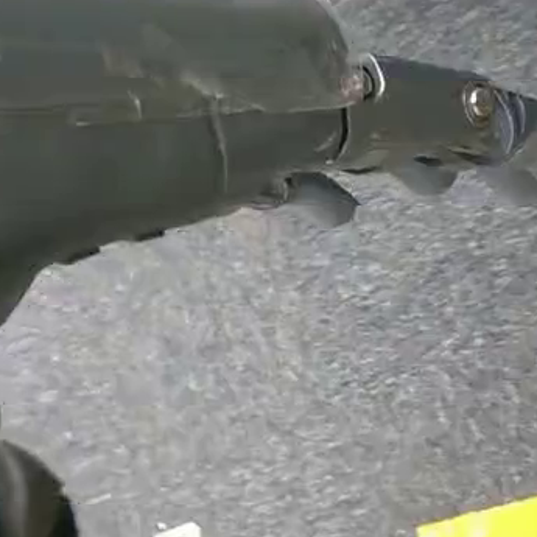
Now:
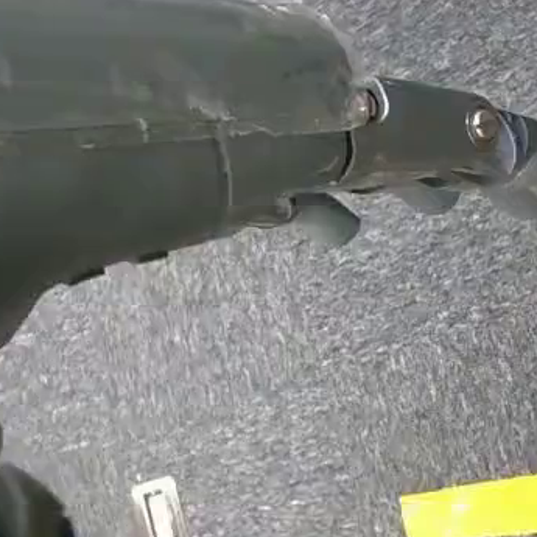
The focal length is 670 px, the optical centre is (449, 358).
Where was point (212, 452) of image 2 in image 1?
[231, 495]
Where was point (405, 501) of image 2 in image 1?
[423, 531]
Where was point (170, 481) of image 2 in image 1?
[193, 527]
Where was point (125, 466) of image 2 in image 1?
[148, 515]
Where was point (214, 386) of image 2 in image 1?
[230, 429]
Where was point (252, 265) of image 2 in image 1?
[261, 307]
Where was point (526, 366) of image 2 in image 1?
[532, 386]
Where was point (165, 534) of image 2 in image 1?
out of view
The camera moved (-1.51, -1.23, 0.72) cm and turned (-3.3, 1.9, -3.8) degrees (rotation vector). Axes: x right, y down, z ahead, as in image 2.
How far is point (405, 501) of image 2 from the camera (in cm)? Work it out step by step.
Match in image 1: (423, 531)
Lens distortion: small
With the camera's turn undone = (423, 531) rotated by (3.3, -1.9, 3.8) degrees = (391, 488)
Parallax in x = 391 - 405 = -14 px
Pixels from centre = 391 - 449 = -58 px
Depth = (focal length · move right - pixels from centre · move ahead) / parallax = (670 · (-1.51) - (-58) · 0.72) / (-14) = (-1011.7 - (-41.76)) / (-14) = -969.94 / (-14) = 69.3 cm
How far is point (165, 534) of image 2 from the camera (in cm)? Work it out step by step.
Match in image 1: out of view, so can't triangulate
Depth ≈ 90.0 cm
